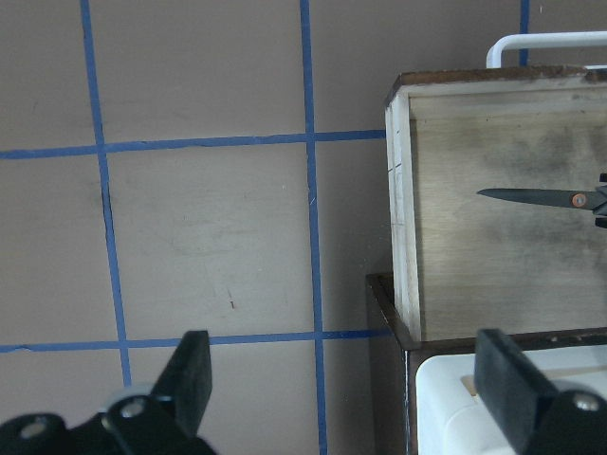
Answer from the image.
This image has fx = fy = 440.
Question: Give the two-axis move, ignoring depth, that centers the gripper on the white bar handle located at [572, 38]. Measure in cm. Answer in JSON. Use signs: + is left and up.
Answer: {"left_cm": -19.5, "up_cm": 14.7}

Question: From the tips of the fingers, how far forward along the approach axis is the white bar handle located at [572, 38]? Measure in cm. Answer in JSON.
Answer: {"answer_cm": 23.8}

